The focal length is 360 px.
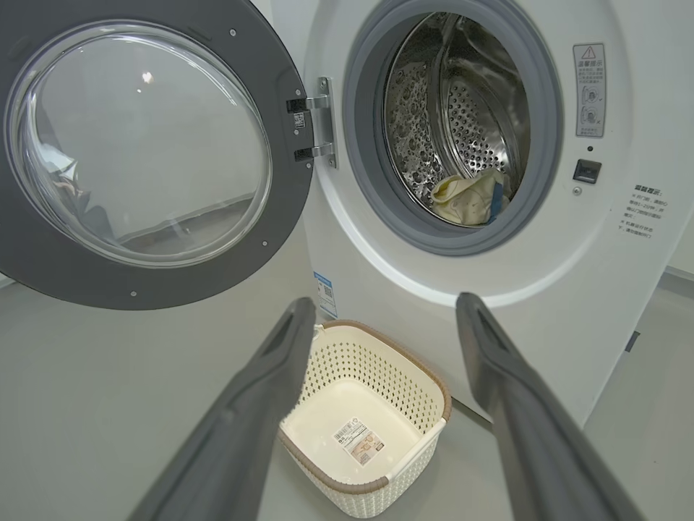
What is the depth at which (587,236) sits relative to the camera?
349 millimetres

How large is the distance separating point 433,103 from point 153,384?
817 mm

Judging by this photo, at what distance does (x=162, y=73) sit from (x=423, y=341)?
53.5 cm

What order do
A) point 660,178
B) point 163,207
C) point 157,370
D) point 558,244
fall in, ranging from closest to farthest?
point 660,178 < point 558,244 < point 163,207 < point 157,370

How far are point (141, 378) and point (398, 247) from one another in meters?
0.625

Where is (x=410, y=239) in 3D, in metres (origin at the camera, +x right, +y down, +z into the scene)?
(0.102, -0.035, 0.565)

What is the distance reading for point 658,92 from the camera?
0.252 metres

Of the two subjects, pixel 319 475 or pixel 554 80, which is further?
pixel 319 475

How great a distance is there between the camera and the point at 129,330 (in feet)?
3.126

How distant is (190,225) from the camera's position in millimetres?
522

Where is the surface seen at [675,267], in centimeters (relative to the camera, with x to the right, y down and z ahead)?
(82.5, 1.8, 80.6)

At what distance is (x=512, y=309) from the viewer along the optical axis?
446 mm

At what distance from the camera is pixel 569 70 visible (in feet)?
1.000

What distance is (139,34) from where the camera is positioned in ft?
1.334

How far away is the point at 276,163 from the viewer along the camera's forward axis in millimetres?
552

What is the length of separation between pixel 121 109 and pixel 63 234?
0.165 meters

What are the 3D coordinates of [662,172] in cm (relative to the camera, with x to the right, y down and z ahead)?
(26.5, -7.4, 27.0)

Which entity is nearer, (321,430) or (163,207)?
(163,207)

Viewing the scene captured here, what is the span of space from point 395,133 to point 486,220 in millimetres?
224

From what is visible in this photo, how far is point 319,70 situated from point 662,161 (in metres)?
0.458

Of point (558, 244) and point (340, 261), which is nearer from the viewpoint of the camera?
point (558, 244)

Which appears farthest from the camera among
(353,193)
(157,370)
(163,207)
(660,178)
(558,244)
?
(157,370)

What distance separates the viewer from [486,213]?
2.012ft
